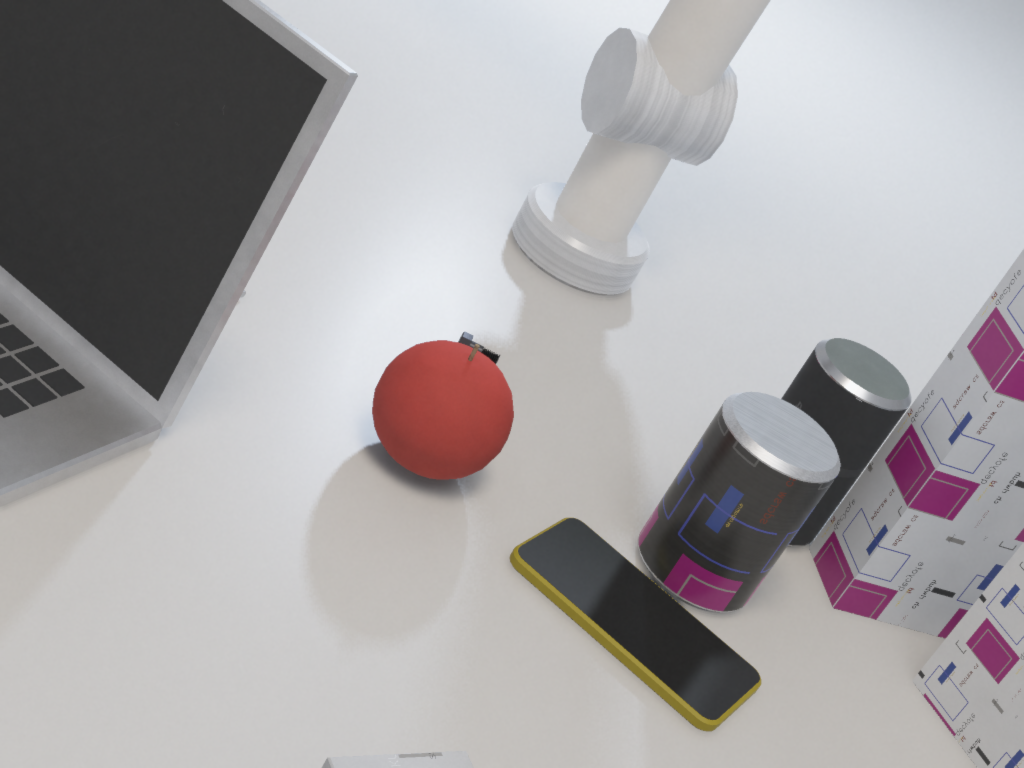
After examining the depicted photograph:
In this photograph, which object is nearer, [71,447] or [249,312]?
[71,447]

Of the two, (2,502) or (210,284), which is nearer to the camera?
(2,502)

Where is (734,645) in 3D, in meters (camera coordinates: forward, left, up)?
(0.939, -0.125, -0.147)

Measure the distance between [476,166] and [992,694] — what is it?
57.2cm

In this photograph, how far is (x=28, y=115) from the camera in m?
0.859

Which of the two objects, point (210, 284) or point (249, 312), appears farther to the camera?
point (249, 312)

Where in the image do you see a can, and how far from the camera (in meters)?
[738,501], 0.909 meters

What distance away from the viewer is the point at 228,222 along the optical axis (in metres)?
0.815

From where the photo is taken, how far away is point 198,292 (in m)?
0.829

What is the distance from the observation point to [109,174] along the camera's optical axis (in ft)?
2.762

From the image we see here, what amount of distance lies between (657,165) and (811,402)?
25.0cm

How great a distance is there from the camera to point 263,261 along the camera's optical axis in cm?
104.2

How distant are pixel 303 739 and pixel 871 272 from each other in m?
0.880

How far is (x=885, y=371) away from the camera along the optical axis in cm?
101.5

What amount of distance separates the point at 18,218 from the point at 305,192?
29.2 centimetres

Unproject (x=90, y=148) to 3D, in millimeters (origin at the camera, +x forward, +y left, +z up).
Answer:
(845, 213, 119)

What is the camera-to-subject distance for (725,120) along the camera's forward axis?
114.9cm

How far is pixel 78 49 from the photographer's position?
2.752 ft
